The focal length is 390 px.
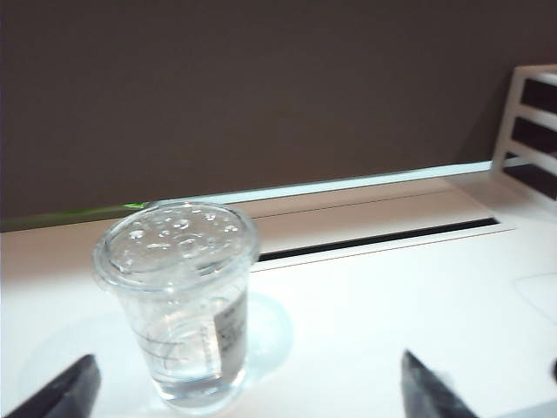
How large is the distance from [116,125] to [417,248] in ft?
1.210

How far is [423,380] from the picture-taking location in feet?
0.283

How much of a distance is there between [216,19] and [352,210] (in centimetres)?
27.8

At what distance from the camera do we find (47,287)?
0.393 meters

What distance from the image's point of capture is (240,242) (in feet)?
0.805

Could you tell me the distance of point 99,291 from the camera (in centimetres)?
38.8

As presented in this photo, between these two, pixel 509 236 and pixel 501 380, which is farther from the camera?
pixel 509 236

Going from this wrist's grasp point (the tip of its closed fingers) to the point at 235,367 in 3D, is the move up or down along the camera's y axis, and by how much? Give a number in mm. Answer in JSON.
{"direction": "down", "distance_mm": 72}

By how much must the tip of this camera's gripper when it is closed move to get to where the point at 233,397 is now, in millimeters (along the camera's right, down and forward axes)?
(-28, 96, 189)

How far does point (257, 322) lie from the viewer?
348 mm

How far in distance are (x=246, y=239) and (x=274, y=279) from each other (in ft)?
0.525

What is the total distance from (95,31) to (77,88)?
0.063 meters

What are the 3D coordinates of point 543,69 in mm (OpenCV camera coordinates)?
(338, -185, 519)

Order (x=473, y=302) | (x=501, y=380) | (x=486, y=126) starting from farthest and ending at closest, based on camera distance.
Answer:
(x=486, y=126), (x=473, y=302), (x=501, y=380)

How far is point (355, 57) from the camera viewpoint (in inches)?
18.68

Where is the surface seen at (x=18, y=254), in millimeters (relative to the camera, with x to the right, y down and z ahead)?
(-300, 50, 445)

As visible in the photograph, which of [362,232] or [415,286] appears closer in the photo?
[415,286]

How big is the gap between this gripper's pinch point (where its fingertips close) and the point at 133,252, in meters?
0.162

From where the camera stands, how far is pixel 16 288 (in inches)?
15.43

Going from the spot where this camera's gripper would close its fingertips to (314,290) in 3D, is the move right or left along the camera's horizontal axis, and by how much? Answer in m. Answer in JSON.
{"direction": "right", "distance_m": 0.037}

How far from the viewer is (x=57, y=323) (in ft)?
1.147

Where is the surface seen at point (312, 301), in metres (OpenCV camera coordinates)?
(0.025, 0.086, 0.370)

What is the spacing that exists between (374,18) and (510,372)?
0.382 m

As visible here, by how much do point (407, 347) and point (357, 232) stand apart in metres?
0.178

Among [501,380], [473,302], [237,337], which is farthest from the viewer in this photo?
[473,302]

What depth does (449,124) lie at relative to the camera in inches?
21.75

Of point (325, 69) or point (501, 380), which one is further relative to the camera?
point (325, 69)
